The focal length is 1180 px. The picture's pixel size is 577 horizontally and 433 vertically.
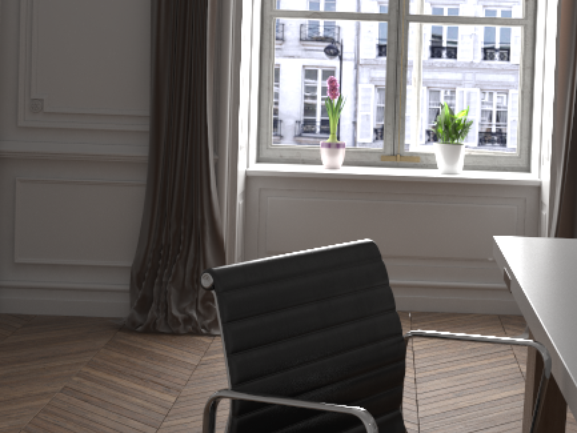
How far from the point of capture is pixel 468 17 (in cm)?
607

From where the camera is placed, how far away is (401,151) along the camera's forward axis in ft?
20.3

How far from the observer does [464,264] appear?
19.5ft

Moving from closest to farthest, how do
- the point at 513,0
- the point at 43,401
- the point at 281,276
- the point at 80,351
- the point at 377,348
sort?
the point at 281,276 → the point at 377,348 → the point at 43,401 → the point at 80,351 → the point at 513,0

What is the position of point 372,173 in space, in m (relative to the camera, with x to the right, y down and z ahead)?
(0.42, -0.21, 5.88)

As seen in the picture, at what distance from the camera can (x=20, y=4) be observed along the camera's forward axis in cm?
559

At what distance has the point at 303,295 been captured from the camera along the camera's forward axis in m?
2.17

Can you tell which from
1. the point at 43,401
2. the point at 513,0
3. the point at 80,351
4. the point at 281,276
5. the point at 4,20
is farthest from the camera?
the point at 513,0

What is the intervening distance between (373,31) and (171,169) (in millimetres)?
3834

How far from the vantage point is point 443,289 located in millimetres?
5958

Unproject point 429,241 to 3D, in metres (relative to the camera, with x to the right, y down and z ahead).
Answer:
(0.71, 0.13, 5.94)

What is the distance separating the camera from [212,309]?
5.49 meters

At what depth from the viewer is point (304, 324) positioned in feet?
7.06

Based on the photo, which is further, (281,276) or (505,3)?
(505,3)

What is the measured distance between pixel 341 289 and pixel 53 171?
12.1 feet

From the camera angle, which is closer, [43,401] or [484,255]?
[43,401]

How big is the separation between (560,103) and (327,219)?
52.8 inches

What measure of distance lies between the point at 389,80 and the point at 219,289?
168 inches

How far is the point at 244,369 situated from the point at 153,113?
360cm

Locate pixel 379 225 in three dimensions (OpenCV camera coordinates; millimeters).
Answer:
(458, 46, 5955)

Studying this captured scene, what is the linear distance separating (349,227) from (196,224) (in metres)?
0.86

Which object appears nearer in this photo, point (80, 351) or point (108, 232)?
point (80, 351)

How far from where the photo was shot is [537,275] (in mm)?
2973
